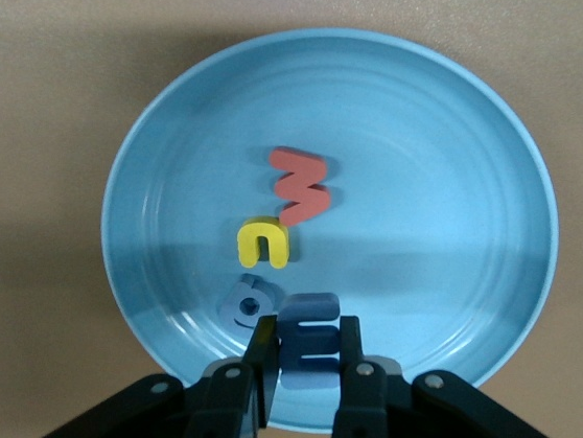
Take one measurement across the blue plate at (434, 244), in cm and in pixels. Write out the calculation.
Real span: about 18.6 cm
Edges: (103, 205), (555, 207)
Span in the image = sqrt((555 - 103)^2 + (207 - 205)^2) = 452 px
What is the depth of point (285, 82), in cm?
16.4
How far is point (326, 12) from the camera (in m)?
0.163
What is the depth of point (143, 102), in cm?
17.7
